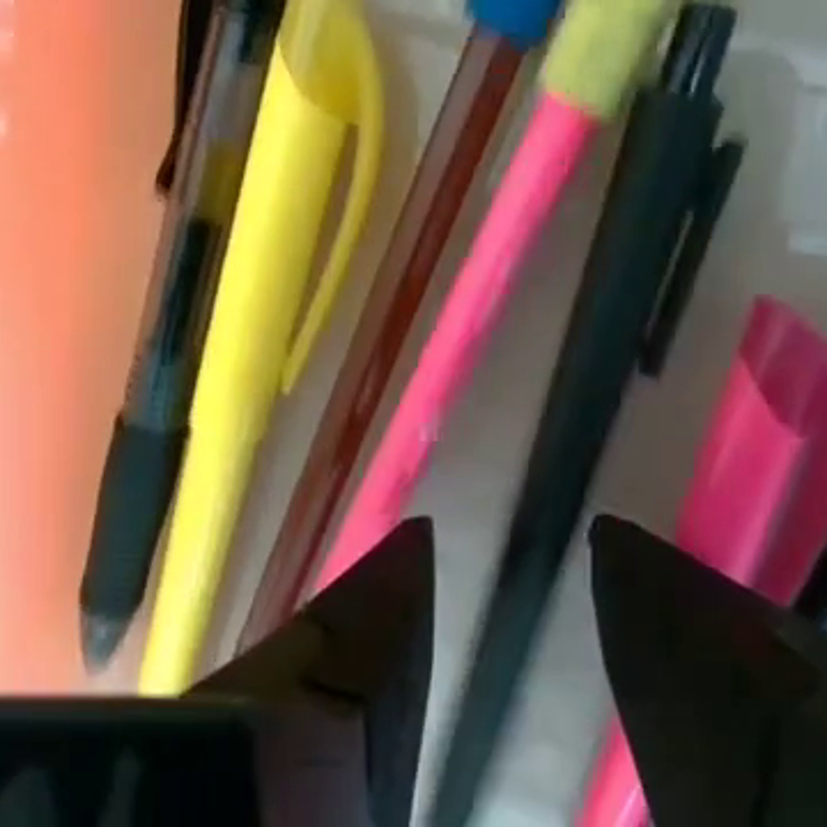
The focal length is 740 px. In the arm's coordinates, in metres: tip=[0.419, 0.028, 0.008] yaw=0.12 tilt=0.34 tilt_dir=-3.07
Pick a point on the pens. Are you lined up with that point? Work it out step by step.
Pens: at (460, 345)
Spot straight below the gripper: (511, 541)
Offset right in the image: about -0.006 m
Offset up in the image: about 0.030 m
Image right, in the arm's axes = (cos(yaw), sin(yaw)) = (cos(0.12), sin(0.12)) = (0.993, 0.120)
Image up, in the arm's axes = (-sin(yaw), cos(yaw)) = (-0.120, 0.993)
Move = offset right * image right + offset up * image up = -0.006 * (0.993, 0.120) + 0.030 * (-0.120, 0.993) = (-0.010, 0.029) m
New position = tip + move = (0.419, 0.028) + (-0.010, 0.029) = (0.409, 0.057) m
Length of the move = sqrt((-0.010)^2 + 0.029^2) = 0.031 m
Lined up (within 0.02 m)? 0.031 >= 0.02, so no
